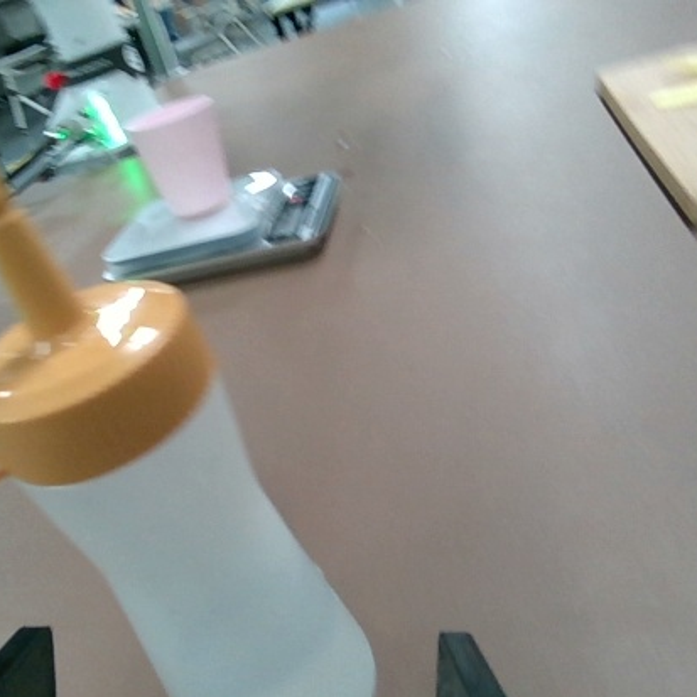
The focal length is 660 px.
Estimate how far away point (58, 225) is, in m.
0.833
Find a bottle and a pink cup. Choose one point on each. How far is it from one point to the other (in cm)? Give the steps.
Bottle: pixel (97, 404), depth ≈ 12.3 cm
Pink cup: pixel (176, 139), depth ≈ 53.4 cm
Gap in the image plane ≈ 22.8 cm
Depth gap = 53.4 - 12.3 = 41.1 cm
Distance = sqrt(gap in the image plane^2 + depth gap^2) = sqrt(22.8^2 + 41.1^2) = 47.0 cm
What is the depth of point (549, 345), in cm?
35.2
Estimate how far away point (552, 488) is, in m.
0.274
